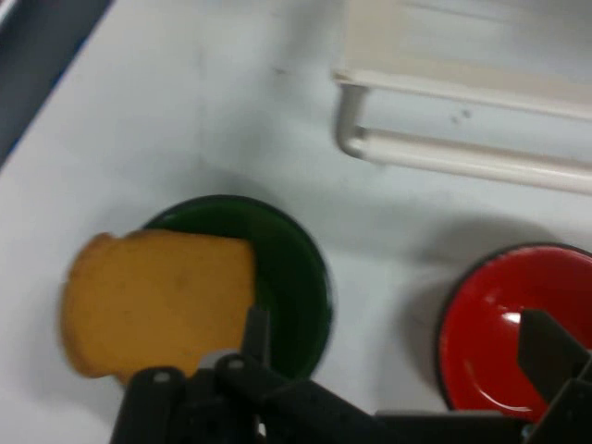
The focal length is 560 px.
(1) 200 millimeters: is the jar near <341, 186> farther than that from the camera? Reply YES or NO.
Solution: No jar in view, so I can't say.
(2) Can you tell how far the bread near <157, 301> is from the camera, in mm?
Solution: 363 millimeters
